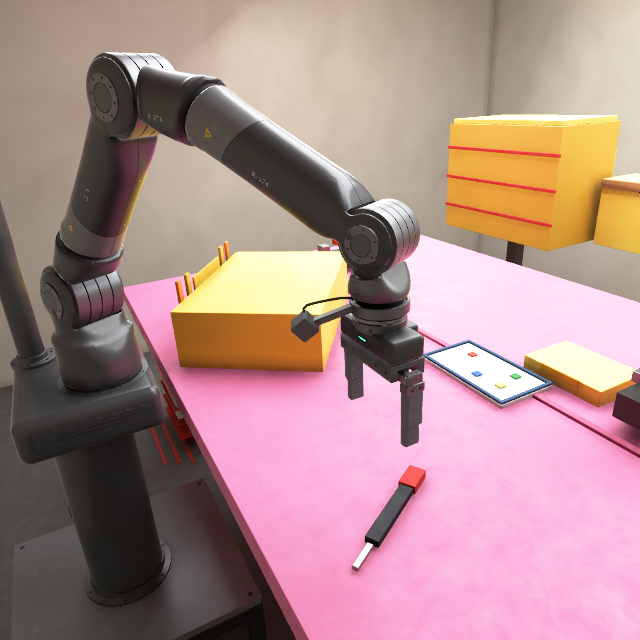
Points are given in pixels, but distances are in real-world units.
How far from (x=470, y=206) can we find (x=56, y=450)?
1823 mm

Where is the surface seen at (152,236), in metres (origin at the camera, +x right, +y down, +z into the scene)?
(-0.912, -0.455, 2.803)

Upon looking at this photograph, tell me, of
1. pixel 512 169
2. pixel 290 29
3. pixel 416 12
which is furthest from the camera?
pixel 416 12

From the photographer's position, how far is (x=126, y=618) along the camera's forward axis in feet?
3.655

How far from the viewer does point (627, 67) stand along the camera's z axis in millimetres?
2686

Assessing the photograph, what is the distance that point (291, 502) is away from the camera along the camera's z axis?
78.2 centimetres

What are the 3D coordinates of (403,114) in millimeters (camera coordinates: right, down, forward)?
(531, -1307, 3276)

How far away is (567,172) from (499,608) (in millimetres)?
1607

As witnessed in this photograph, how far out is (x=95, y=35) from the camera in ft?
7.823

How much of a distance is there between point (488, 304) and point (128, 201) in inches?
40.38

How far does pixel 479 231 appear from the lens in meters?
2.169

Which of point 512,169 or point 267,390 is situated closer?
point 267,390

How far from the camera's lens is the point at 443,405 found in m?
1.001

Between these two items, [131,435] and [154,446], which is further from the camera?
[154,446]

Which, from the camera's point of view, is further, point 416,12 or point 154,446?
point 416,12

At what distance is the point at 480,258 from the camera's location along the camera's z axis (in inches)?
72.88

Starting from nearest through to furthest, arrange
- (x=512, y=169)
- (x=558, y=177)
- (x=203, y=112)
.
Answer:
1. (x=203, y=112)
2. (x=558, y=177)
3. (x=512, y=169)

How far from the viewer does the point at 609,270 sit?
3035mm

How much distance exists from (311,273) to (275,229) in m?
1.848

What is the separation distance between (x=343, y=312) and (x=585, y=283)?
10.128 feet

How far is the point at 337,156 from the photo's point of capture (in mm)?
3159

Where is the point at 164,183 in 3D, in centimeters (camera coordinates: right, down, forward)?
(-82.8, -72.7, 274.1)

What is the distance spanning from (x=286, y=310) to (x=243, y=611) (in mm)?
669
